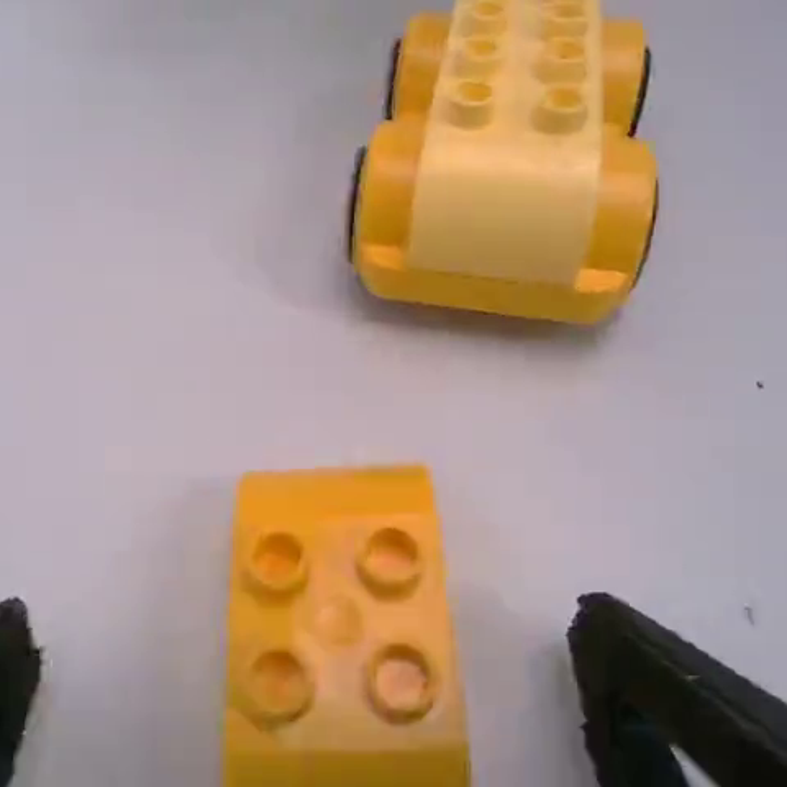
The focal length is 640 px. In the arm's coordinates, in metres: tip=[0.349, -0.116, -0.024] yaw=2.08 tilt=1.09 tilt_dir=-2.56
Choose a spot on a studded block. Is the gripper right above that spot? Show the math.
Studded block: at (338, 623)
Where the gripper would land: (305, 631)
Gap right in the picture ≈ 0.006 m
Gap up in the picture ≈ -0.002 m
Picture right, in the arm's axes = (cos(yaw), sin(yaw)) = (cos(2.08), sin(2.08)) = (-0.487, 0.873)
Picture up, in the arm's axes = (-sin(yaw), cos(yaw)) = (-0.873, -0.487)
Move = gap right × picture right + gap up × picture up = 0.006 × (-0.487, 0.873) + (-0.002) × (-0.873, -0.487) = (-0.001, 0.006) m
New position = tip + move = (0.349, -0.116) + (-0.001, 0.006) = (0.348, -0.110) m
Distance to move = √((-0.001)² + 0.006²) = 0.006 m
Lined up (within 0.02 m)? 0.006 < 0.02, so yes
